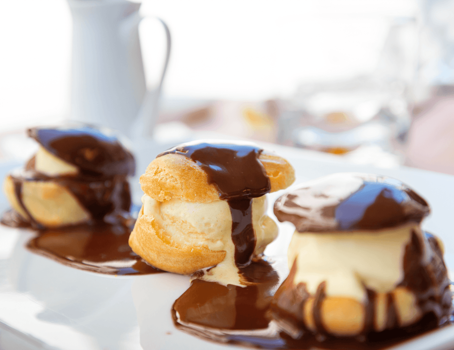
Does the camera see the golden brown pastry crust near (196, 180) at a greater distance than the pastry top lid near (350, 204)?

Yep

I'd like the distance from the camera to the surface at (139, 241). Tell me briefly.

Its depth is about 284 mm.

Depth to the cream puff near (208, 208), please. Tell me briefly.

Close to 275 mm.

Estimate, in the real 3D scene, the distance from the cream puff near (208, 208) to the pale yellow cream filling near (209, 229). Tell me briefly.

It comes to 8 mm.

